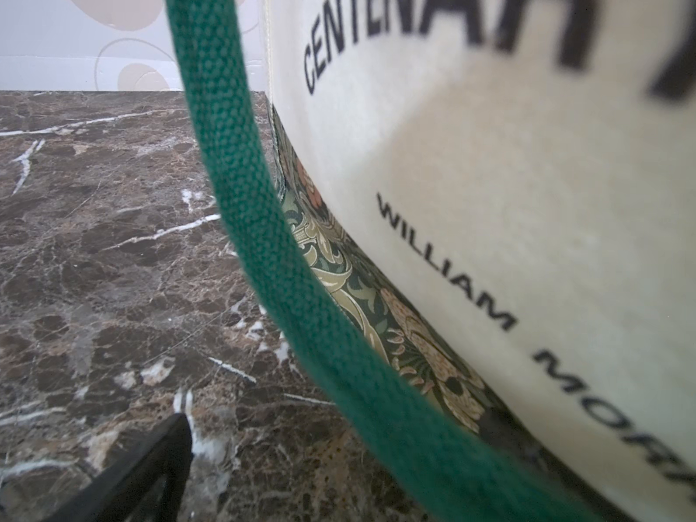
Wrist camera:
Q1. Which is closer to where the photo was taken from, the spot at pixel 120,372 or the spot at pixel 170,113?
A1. the spot at pixel 120,372

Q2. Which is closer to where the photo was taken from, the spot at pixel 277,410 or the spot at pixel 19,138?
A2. the spot at pixel 277,410

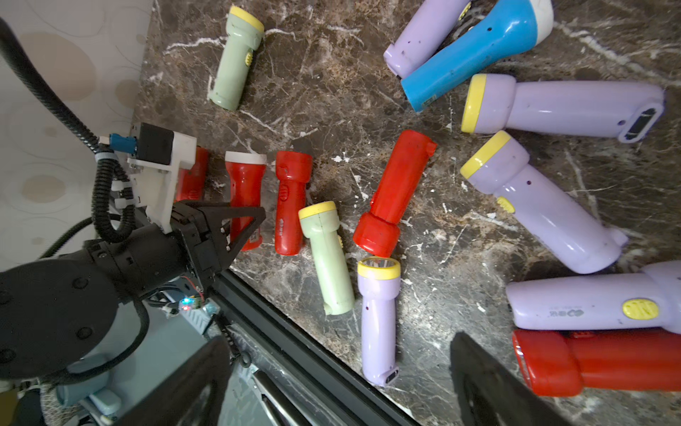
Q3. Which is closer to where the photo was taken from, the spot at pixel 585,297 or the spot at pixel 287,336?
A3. the spot at pixel 585,297

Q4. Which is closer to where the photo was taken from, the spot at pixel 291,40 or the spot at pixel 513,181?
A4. the spot at pixel 513,181

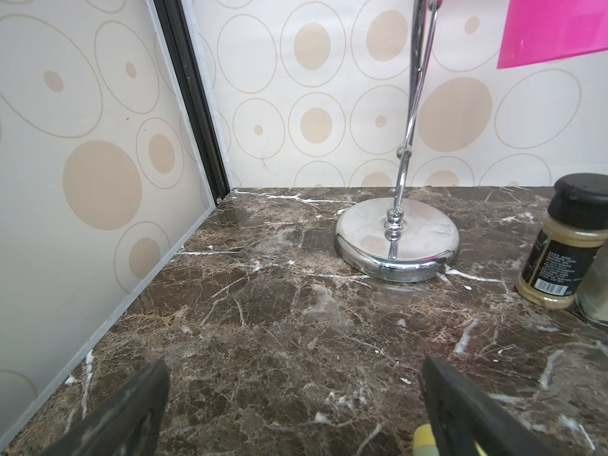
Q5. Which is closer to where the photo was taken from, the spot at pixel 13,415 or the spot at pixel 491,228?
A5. the spot at pixel 13,415

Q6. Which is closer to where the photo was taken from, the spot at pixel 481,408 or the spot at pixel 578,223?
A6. the spot at pixel 481,408

